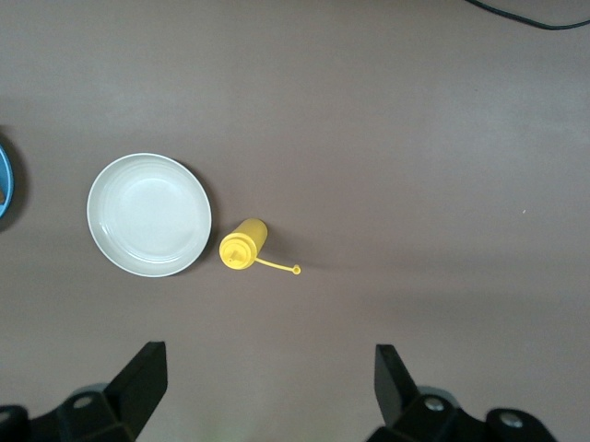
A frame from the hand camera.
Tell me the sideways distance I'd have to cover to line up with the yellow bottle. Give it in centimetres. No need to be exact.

left by 6

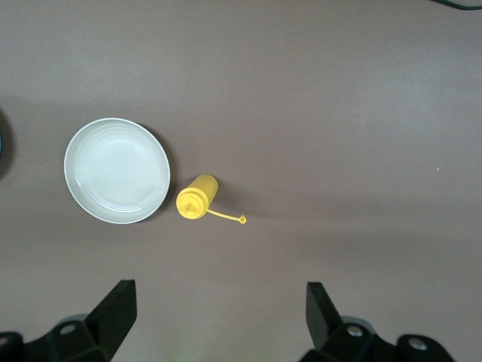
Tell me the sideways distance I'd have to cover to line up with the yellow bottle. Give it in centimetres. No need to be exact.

left by 5

